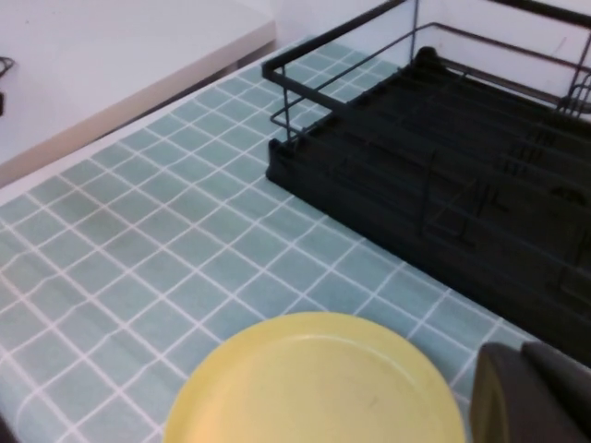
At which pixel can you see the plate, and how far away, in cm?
[314, 388], 41.0 cm

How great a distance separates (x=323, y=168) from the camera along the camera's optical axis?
0.591 meters

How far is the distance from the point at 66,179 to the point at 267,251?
0.263m

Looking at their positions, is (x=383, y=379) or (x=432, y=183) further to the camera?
(x=432, y=183)

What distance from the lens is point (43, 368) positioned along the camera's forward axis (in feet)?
1.491

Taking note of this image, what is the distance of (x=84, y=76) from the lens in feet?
2.541

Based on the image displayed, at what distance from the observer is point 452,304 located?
0.460 meters

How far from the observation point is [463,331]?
0.439 meters

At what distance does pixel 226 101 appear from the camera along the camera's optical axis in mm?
720

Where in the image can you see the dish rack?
[369,175]

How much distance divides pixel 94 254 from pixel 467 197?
1.197 ft

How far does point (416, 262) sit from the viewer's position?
1.621 ft

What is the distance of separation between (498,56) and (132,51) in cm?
50.4

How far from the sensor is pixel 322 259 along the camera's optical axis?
20.04 inches

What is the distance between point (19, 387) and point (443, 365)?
330mm

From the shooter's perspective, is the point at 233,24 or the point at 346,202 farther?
the point at 233,24

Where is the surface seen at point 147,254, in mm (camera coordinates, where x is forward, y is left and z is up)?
(537, 135, -25)

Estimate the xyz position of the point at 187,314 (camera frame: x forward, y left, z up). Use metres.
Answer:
(0.478, 0.086, -0.074)
